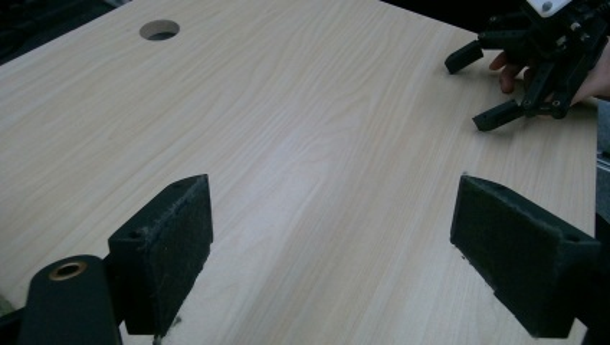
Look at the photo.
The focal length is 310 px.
How far is the point at [449, 302] located from the point at [230, 40]? I need it in inches. No need to be exact. Use a full sentence. Between the point at [449, 302] and the point at [230, 40], the distance is 15 in.
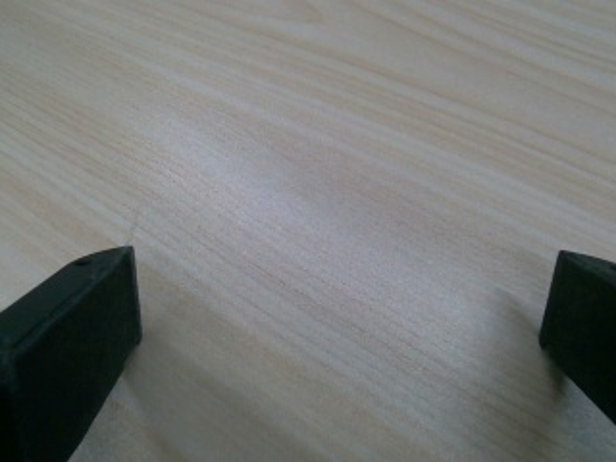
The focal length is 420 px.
How far is the point at [170, 251] located from the point at [549, 101]? I need it in inches. No need to be exact. Use a full sentence. Between the point at [170, 251] and the point at [549, 101], the distance is 5 in.
